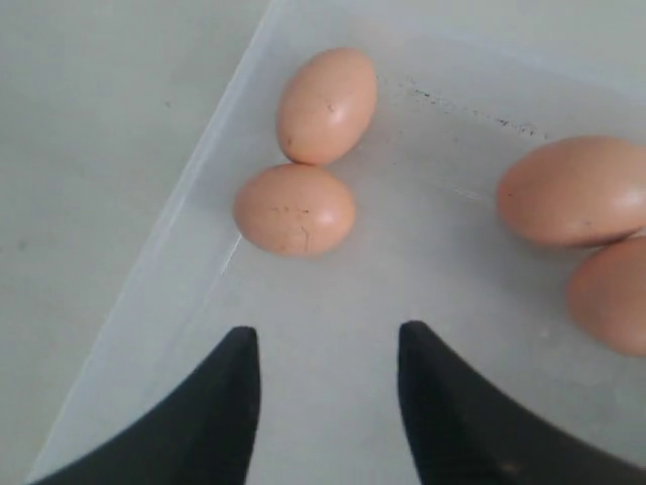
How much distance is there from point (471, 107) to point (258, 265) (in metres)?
0.133

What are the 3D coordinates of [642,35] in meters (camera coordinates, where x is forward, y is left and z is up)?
(0.226, -0.145, 0.085)

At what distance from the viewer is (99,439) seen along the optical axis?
7.3cm

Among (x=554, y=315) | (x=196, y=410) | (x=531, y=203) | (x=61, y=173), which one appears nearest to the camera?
(x=196, y=410)

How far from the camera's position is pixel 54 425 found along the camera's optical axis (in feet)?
0.941

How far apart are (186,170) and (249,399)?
0.651ft

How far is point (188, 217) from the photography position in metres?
0.282

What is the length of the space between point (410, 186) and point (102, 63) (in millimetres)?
219

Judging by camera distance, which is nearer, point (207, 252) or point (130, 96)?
point (207, 252)

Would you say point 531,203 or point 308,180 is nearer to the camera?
point 531,203

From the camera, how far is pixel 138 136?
0.305 meters

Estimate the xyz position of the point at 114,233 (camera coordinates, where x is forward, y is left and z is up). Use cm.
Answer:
(29.7, 12.3, -0.6)

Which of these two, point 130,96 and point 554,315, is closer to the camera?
point 554,315

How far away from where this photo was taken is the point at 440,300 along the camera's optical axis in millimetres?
231

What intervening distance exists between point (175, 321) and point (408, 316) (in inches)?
5.01

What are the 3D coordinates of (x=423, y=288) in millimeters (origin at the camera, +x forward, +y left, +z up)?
(234, -48, -30)

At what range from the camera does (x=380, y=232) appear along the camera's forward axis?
0.805 feet

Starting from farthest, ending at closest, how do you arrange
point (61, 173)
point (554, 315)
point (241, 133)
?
point (61, 173) → point (241, 133) → point (554, 315)

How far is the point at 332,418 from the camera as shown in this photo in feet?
0.779

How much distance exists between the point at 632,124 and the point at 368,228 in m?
0.124

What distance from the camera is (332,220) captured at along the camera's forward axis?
20.7 cm

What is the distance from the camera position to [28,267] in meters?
0.314

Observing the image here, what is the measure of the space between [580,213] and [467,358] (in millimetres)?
107
